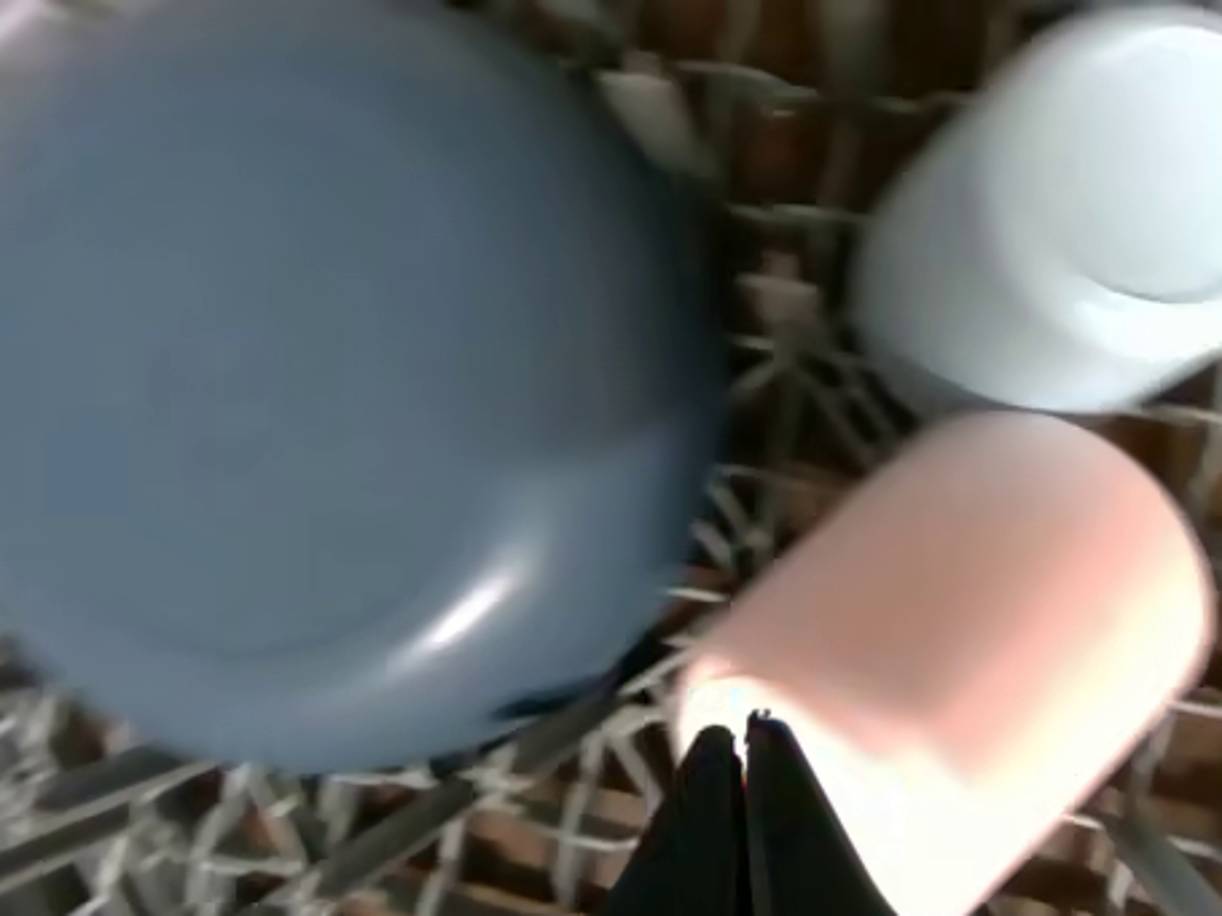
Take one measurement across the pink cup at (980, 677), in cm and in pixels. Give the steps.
True span ≈ 6.7 cm
Edge pixels: (823, 525), (1095, 789)
Apparent span = sqrt((1095 - 823)^2 + (789 - 525)^2) = 379 px
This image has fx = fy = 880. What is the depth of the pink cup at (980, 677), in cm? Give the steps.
Depth = focal length * true span / apparent span = 880 * 6.7 / 379 = 15.6 cm
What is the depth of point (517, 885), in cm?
27.5
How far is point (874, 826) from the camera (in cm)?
13.3
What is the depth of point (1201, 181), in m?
0.14
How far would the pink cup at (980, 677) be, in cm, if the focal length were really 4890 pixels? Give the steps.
Depth = focal length * true span / apparent span = 4890 * 6.7 / 379 = 86.4 cm
